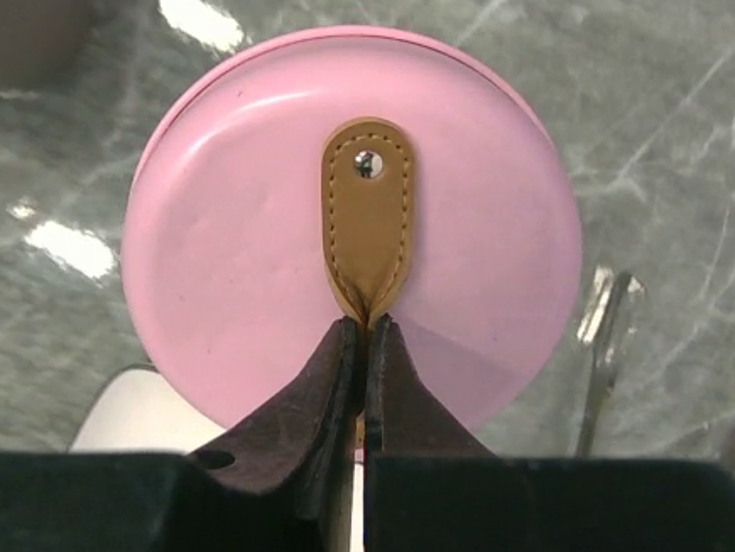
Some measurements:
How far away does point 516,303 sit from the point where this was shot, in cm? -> 15.1 centimetres
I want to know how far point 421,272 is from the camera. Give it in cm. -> 14.7 centimetres
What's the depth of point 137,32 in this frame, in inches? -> 13.2 inches
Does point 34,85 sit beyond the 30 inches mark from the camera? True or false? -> False
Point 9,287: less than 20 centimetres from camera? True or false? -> False
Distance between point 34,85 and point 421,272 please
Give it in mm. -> 271 millimetres
